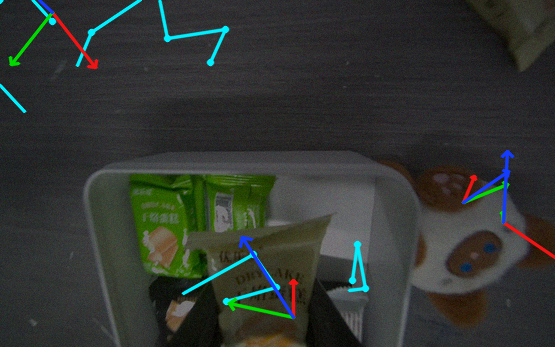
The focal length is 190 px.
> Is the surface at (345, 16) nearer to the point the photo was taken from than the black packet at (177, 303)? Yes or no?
Yes
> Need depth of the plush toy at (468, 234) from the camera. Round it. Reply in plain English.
About 11 centimetres from the camera.
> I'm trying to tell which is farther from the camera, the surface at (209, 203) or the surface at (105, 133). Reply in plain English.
The surface at (105, 133) is deeper.
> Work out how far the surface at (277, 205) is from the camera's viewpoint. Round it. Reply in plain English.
Roughly 16 centimetres.
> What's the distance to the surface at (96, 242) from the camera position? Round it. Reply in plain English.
About 12 centimetres.
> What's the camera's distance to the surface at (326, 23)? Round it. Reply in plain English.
The surface at (326, 23) sits about 13 centimetres away.
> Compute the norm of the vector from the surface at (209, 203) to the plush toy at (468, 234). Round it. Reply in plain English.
Estimated: 16 centimetres.
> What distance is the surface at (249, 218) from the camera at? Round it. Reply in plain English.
Maybe 14 centimetres.
